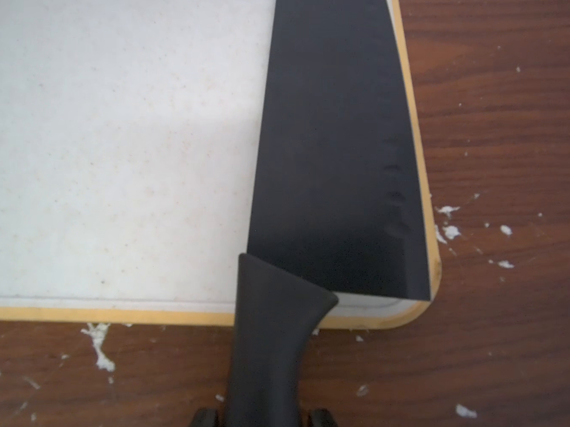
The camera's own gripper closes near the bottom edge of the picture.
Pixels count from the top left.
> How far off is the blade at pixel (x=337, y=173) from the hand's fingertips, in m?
Roughly 0.093 metres.
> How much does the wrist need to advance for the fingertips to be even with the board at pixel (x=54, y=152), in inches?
Roughly 3.0 inches ahead of the tips.
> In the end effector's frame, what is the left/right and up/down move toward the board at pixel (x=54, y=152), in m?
Go 0.093 metres to the left and 0.067 metres up.
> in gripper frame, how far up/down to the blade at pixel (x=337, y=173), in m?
The gripper's vertical error to the blade at pixel (x=337, y=173), expressed in its own frame, is 0.061 metres up.
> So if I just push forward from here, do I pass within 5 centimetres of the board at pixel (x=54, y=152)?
no
